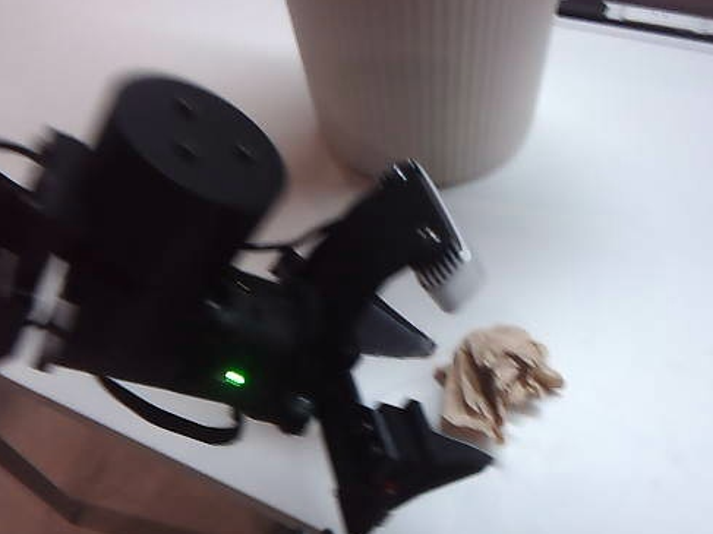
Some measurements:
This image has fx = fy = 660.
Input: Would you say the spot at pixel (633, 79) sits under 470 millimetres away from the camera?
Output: No
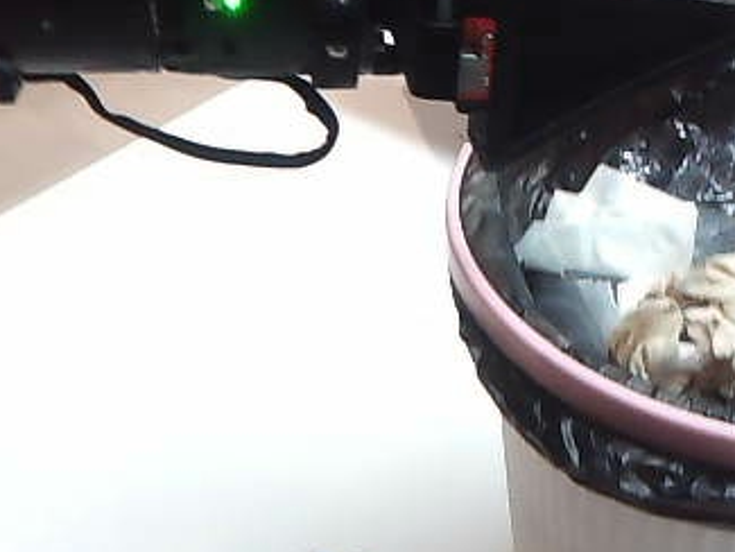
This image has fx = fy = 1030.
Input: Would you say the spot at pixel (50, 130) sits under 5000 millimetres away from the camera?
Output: Yes
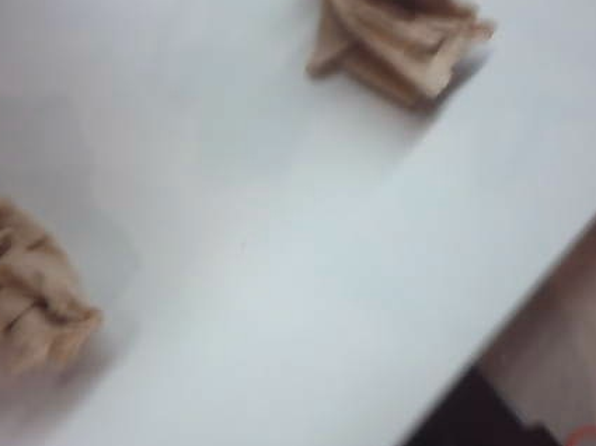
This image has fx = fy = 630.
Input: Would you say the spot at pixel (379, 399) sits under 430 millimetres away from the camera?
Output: Yes
